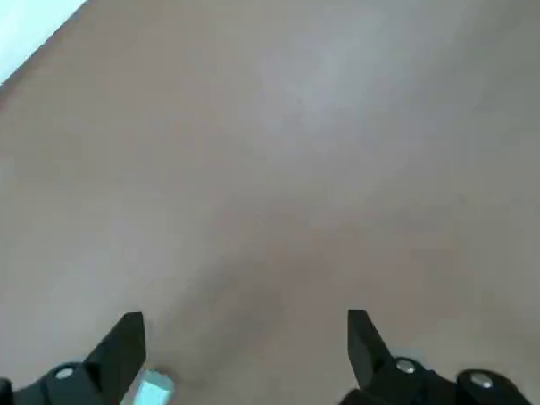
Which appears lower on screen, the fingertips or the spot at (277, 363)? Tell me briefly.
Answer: In the photo, the spot at (277, 363) appears lower than the fingertips.
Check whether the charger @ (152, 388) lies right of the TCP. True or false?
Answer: False.
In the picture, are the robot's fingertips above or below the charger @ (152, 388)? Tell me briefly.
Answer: The robot's fingertips appear above the charger @ (152, 388) in the picture.
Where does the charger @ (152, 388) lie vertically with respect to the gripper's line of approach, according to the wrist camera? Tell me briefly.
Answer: The charger @ (152, 388) is 10.7 inches down.
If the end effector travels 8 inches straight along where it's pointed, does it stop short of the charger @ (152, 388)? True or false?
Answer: True.
